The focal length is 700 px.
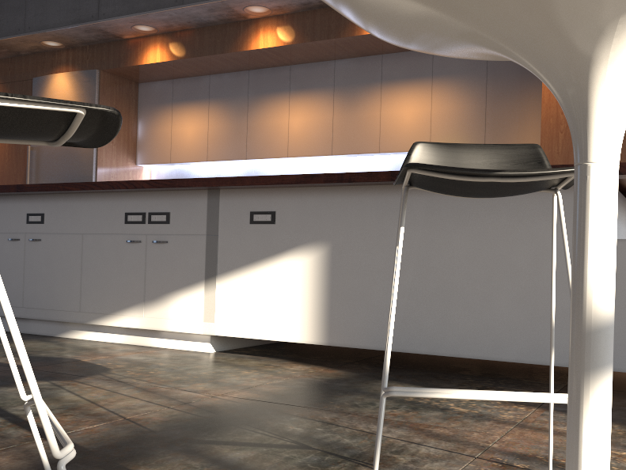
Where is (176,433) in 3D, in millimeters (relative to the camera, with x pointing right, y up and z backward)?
(-402, -589, -2074)

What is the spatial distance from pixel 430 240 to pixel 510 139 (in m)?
2.84

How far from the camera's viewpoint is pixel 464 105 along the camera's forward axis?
5982 mm

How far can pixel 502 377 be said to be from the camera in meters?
3.31

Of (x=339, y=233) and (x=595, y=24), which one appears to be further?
(x=339, y=233)

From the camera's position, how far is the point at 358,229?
3.46 metres

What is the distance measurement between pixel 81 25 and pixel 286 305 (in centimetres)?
444

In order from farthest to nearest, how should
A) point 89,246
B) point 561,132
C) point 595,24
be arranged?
point 561,132 → point 89,246 → point 595,24

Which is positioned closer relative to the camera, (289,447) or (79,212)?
(289,447)

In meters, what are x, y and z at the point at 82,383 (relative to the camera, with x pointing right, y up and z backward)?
(-0.94, -0.61, -2.88)

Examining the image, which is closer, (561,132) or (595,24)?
(595,24)

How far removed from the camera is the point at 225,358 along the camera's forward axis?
3711 mm

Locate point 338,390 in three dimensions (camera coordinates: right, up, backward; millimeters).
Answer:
(104, -638, -2854)

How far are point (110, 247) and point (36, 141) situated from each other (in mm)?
3142

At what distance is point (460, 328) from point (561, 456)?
1284mm

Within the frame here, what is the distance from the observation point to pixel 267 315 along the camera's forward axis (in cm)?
370

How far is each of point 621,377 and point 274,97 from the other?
4.52 m

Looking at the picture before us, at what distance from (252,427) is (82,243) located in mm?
2594

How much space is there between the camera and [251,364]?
3532mm

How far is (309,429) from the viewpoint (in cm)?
217

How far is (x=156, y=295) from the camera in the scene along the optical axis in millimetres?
4078

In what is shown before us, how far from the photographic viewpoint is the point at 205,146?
7.33 metres

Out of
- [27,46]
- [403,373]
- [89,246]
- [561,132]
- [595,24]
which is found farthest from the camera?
[27,46]
